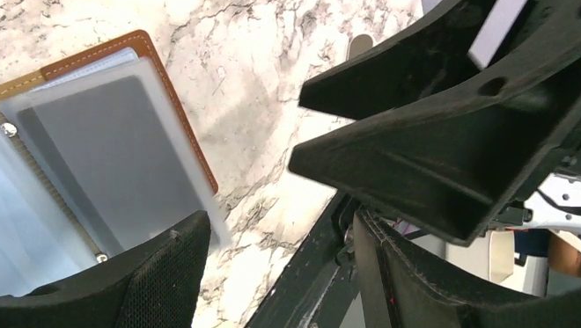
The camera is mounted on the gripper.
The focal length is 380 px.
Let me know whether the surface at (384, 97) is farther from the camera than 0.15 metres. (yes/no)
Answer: Yes.
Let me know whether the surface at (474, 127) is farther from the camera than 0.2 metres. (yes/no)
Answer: No.
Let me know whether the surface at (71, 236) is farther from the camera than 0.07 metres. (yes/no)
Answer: Yes.
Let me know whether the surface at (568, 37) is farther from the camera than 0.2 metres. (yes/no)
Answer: No.
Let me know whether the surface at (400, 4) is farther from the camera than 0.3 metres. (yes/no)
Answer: Yes.
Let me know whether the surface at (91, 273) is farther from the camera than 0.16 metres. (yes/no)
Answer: No.
